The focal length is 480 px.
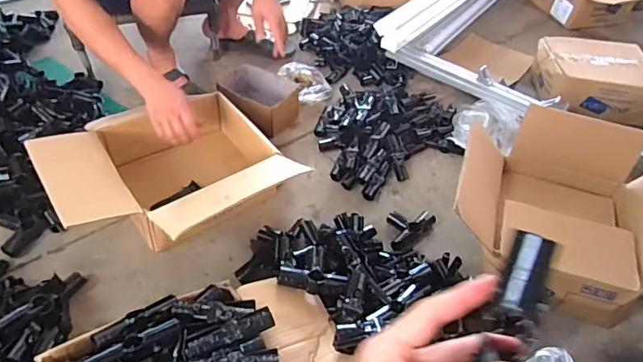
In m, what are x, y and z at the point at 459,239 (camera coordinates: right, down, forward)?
(0.326, 0.138, 1.113)

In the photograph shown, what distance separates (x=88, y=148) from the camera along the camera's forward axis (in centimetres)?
101.4

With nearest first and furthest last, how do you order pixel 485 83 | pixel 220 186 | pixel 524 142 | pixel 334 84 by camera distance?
1. pixel 220 186
2. pixel 524 142
3. pixel 485 83
4. pixel 334 84

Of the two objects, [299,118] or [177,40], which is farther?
[177,40]

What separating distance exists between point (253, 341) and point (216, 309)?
91 millimetres

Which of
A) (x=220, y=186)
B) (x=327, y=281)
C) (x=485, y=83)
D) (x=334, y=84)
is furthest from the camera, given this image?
(x=334, y=84)

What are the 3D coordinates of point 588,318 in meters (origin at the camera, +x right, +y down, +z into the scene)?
(0.535, 0.276, 0.944)

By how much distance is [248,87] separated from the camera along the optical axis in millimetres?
1411

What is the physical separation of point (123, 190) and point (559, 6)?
1.938 meters

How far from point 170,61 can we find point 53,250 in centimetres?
62.7

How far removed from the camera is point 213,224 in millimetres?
1095

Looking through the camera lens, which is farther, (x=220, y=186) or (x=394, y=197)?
(x=394, y=197)

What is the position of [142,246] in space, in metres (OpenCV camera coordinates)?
(-0.389, 0.142, 1.052)

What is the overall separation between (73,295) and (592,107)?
1503 millimetres

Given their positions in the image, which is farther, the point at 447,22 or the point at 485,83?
the point at 447,22

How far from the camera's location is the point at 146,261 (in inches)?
40.55

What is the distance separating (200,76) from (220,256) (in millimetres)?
785

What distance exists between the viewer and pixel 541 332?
0.959 m

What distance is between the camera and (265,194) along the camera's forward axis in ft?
3.791

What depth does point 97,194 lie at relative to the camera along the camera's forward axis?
93.4cm

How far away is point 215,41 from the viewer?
1.564 meters

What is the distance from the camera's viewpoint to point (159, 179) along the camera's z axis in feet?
3.746

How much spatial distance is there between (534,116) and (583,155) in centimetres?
16.0
